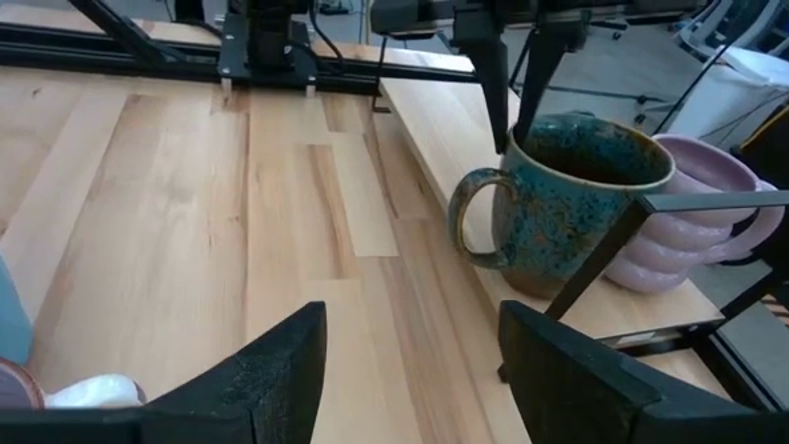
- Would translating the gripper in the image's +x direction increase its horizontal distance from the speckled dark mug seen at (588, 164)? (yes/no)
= No
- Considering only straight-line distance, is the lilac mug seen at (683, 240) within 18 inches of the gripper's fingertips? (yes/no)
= Yes
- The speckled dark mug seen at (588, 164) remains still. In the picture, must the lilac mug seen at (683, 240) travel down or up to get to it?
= up
